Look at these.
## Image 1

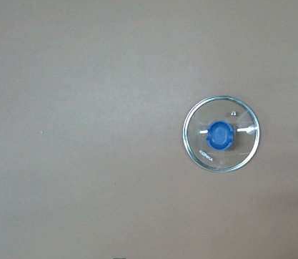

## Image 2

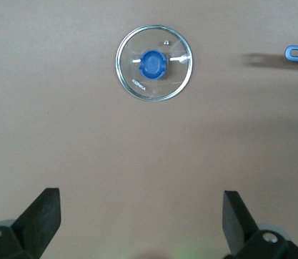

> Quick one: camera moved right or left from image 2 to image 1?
left
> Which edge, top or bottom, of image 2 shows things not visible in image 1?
bottom
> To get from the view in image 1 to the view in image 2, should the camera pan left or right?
right
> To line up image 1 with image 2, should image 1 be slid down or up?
up
